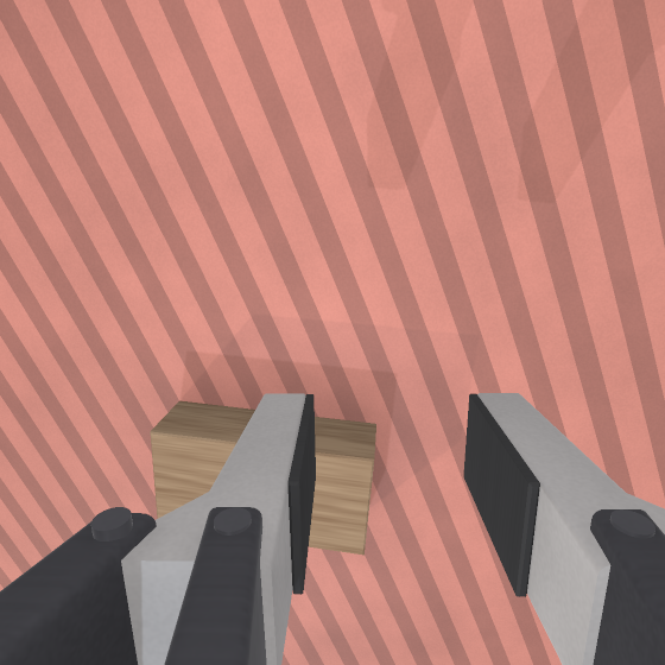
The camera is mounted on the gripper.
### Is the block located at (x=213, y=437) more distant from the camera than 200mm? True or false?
False.

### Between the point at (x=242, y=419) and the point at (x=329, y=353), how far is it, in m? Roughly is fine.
My estimate is 0.04m.

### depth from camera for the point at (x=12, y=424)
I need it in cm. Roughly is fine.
Maybe 20cm.

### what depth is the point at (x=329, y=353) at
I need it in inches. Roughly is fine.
Close to 7in.

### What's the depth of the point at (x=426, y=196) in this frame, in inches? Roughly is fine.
I'd say 6in.

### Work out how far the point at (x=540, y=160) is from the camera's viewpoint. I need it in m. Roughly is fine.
I'd say 0.14m.

